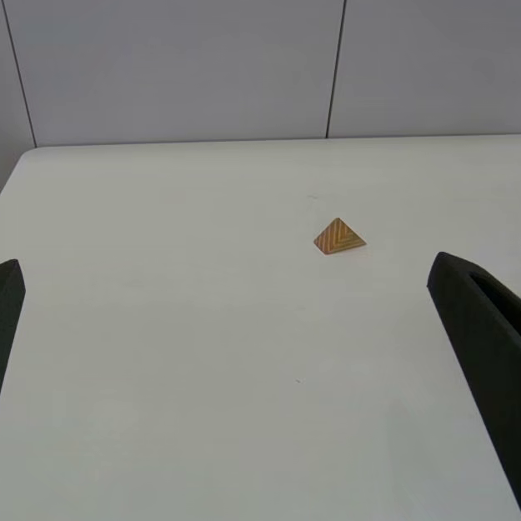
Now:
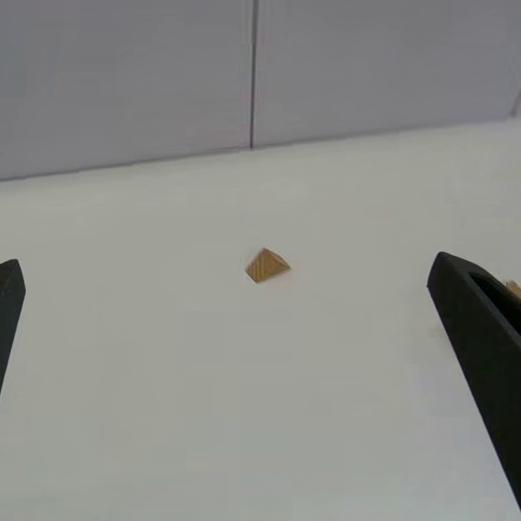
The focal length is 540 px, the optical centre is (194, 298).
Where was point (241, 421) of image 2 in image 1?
[298, 388]
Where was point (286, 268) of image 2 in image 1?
[360, 242]
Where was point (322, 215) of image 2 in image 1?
[403, 200]
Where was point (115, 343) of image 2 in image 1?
[157, 295]
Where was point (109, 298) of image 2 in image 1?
[157, 253]
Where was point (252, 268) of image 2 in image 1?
[322, 238]
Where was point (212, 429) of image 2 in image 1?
[262, 393]
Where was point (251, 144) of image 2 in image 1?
[327, 134]
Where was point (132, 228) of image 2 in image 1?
[191, 194]
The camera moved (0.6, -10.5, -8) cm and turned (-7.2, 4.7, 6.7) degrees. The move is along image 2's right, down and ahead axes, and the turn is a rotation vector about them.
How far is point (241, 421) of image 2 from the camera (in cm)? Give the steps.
In image 1: (298, 388)
Lens distortion: small
With the camera's turn undone = (298, 388) rotated by (7.2, -4.7, -6.7) degrees = (257, 309)
Disparity in y = 309 - 421 = -112 px
Pixels from centre = 309 - 298 = 11 px
Depth = (focal length × move down - pixels from centre × move ahead) / disparity = (540 × (-10.5) - 11 × (-8)) / (-112) = (-5670 - (-88)) / (-112) = -5582 / (-112) = 49.8 cm
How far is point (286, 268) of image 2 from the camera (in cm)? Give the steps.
In image 1: (360, 242)
Lens distortion: small
With the camera's turn undone = (360, 242) rotated by (7.2, -4.7, -6.7) degrees = (304, 158)
Disparity in y = 158 - 268 = -110 px
Pixels from centre = 158 - 298 = -140 px
Depth = (focal length × move down - pixels from centre × move ahead) / disparity = (540 × (-10.5) - (-140) × (-8)) / (-110) = (-5670 - 1120) / (-110) = -6790 / (-110) = 61.7 cm
